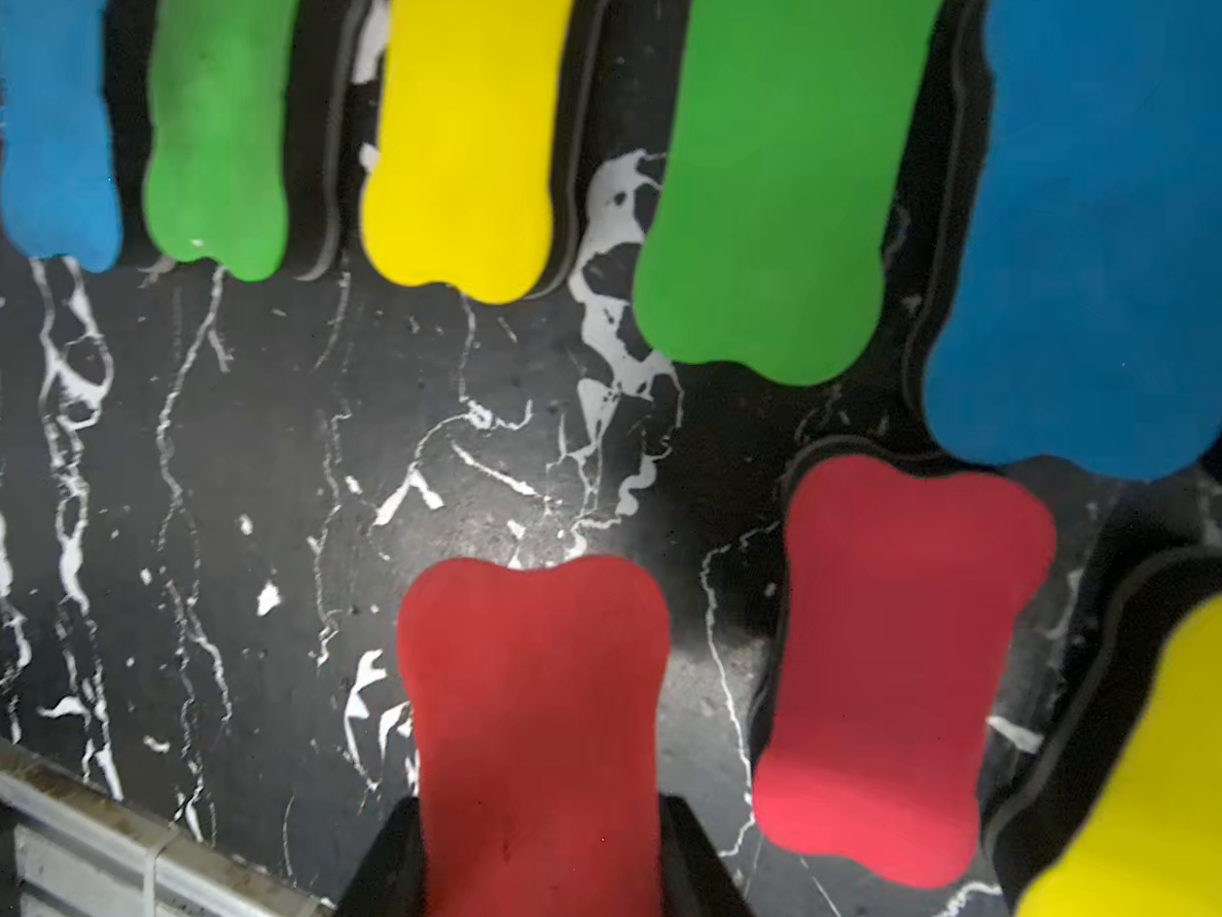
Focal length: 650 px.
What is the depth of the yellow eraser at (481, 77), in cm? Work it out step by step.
Physical size: about 3.6 cm
Endpoints: (386, 70), (582, 86)
Size in the image = sqrt((582 - 386)^2 + (86 - 70)^2) = 197 px
Depth = focal length * physical size / size in the image = 650 * 3.6 / 197 = 11.9 cm
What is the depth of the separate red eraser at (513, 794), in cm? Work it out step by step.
Physical size: about 2.9 cm
Endpoints: (420, 794), (657, 794)
Size in the image = 657 - 420 = 237 px
Depth = focal length * physical size / size in the image = 650 * 2.9 / 237 = 8.0 cm
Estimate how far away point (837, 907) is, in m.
0.143
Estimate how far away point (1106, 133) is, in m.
0.089
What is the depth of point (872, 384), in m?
0.121
